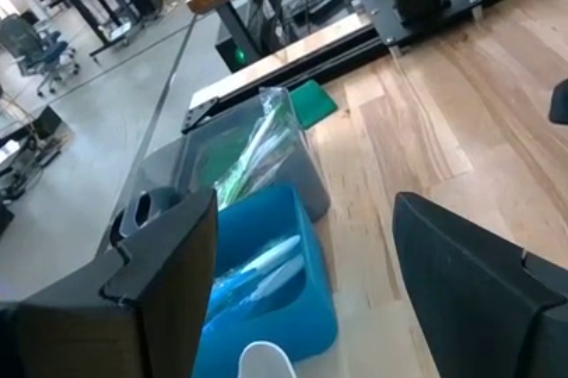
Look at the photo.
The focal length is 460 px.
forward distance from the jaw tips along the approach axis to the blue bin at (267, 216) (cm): 26.0
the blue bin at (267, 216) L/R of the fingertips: left
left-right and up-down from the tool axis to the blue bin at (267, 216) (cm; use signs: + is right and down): (-1.2, 14.5)
